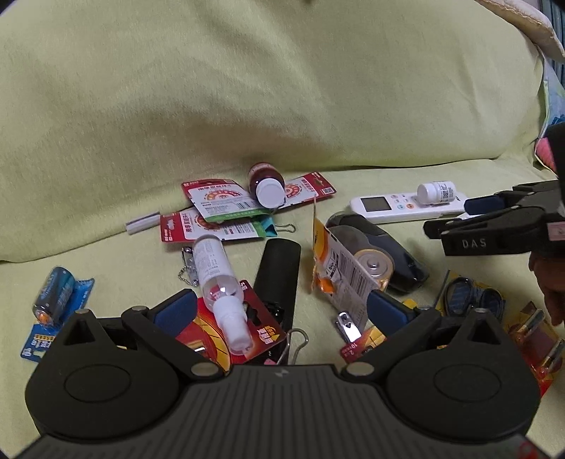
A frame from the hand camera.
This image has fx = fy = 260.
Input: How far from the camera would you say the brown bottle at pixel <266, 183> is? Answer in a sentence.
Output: In this image, the depth of the brown bottle at pixel <266, 183> is roughly 11.6 in.
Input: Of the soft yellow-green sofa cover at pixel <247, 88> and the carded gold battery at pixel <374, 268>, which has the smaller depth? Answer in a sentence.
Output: The nearer to the camera, of the soft yellow-green sofa cover at pixel <247, 88> and the carded gold battery at pixel <374, 268>, is the carded gold battery.
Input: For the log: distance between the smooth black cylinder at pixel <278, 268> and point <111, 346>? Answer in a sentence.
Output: The 3D distance between the smooth black cylinder at pixel <278, 268> and point <111, 346> comes to 7.4 in.
